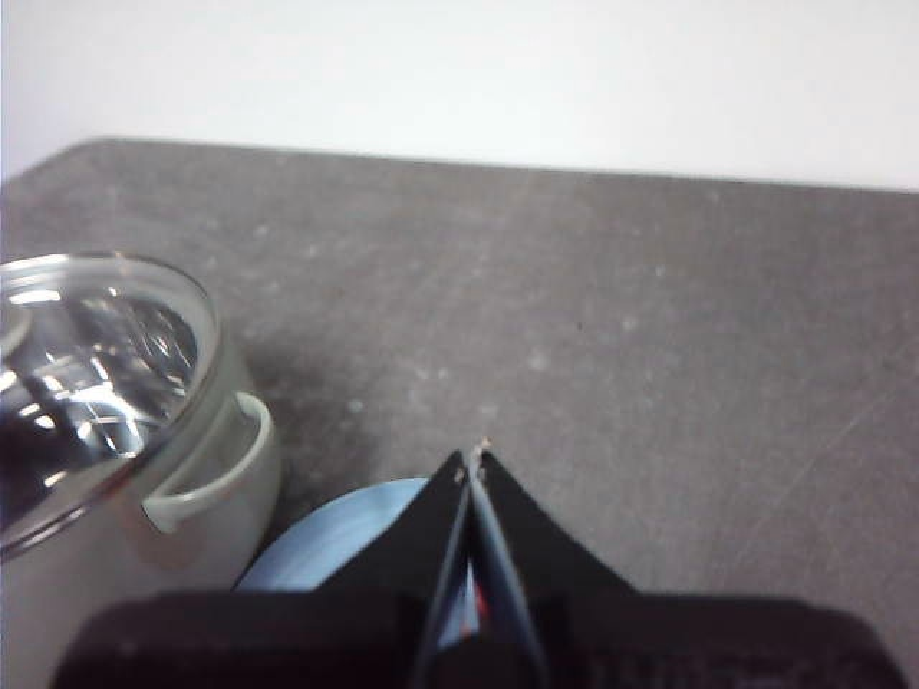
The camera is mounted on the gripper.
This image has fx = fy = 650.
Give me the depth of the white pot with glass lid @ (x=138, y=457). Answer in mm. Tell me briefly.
Somewhere near 284 millimeters.

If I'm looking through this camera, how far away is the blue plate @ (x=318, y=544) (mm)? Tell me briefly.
The depth is 383 millimeters.

